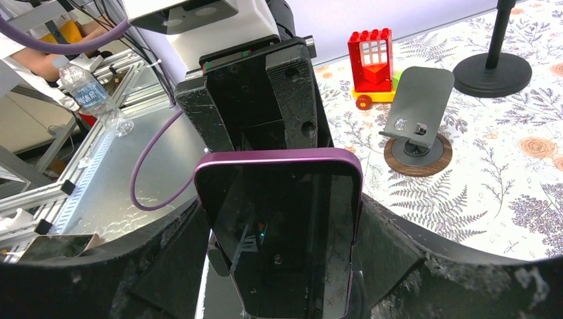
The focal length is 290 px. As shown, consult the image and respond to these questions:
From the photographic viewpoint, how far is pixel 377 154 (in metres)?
0.455

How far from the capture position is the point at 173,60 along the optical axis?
73.4 centimetres

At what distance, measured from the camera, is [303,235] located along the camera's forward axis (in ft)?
0.428

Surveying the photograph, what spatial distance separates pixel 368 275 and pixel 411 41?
65.8 centimetres

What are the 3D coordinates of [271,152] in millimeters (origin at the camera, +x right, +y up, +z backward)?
(-5, 4, -116)

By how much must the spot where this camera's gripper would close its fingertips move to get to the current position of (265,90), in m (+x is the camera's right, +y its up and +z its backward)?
(-0.010, 0.061, -0.021)

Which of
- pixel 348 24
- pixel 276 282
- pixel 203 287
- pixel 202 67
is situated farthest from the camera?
pixel 348 24

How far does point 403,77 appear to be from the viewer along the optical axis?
1.261 feet

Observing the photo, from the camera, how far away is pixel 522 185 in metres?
0.351

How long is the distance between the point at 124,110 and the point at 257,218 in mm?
912

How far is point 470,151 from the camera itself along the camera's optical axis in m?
0.405

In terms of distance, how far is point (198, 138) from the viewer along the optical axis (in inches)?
25.20

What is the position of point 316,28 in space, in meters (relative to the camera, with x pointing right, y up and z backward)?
(0.081, 0.338, -0.722)

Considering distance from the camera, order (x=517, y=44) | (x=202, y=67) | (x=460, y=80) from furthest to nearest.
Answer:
1. (x=517, y=44)
2. (x=460, y=80)
3. (x=202, y=67)

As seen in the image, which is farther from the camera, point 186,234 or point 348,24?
point 348,24

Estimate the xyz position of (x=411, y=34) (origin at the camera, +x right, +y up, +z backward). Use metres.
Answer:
(0.314, 0.316, -0.700)

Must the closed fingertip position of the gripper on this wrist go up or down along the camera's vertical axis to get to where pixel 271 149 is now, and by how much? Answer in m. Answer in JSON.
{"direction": "up", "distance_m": 0.028}

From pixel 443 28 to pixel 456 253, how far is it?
721 mm

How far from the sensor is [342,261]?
0.137 metres

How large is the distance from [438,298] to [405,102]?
360mm

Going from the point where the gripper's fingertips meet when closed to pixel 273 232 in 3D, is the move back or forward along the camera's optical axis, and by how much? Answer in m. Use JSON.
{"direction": "back", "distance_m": 0.019}

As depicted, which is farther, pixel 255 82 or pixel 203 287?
pixel 203 287

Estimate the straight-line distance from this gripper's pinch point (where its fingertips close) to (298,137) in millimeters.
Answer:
40

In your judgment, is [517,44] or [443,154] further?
[517,44]

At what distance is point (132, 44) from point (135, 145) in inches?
9.81

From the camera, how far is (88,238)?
51.3 centimetres

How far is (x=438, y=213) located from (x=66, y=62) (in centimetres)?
85.3
